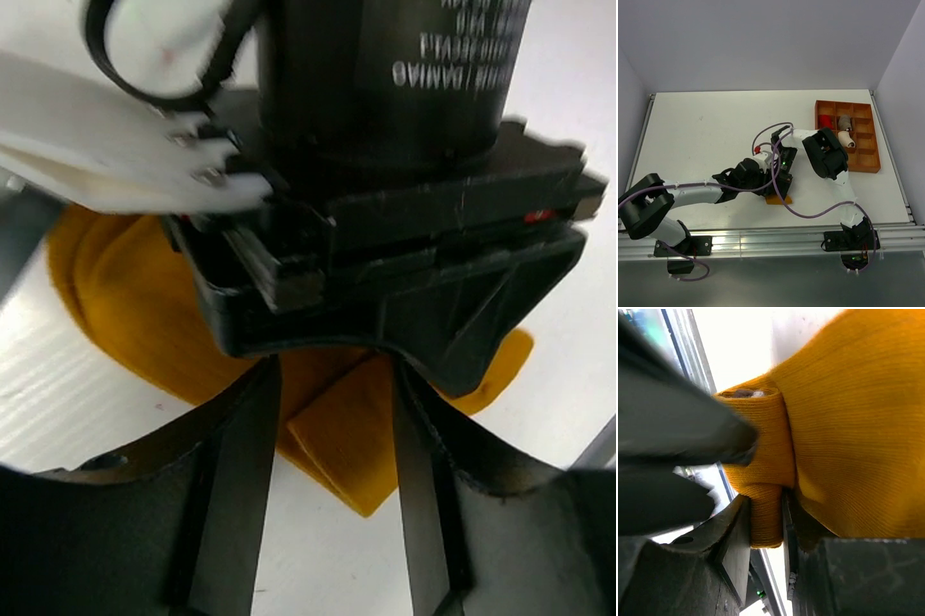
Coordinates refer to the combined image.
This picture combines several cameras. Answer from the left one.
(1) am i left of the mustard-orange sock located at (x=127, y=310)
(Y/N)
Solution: N
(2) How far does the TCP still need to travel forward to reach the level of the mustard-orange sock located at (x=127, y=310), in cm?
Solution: 2.1
